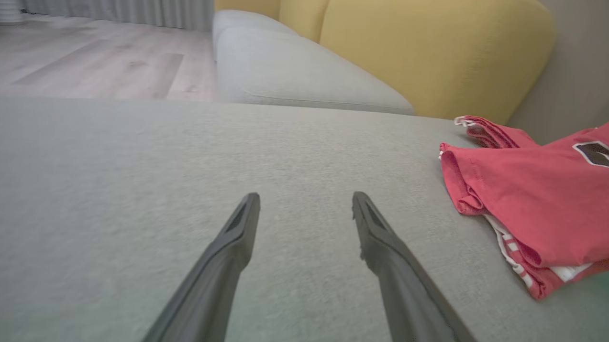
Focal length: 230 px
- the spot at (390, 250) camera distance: 0.074 m
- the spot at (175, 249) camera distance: 0.145 m
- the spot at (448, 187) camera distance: 0.251 m
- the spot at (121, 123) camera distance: 0.252 m
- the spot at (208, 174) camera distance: 0.205 m
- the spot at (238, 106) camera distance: 0.352 m
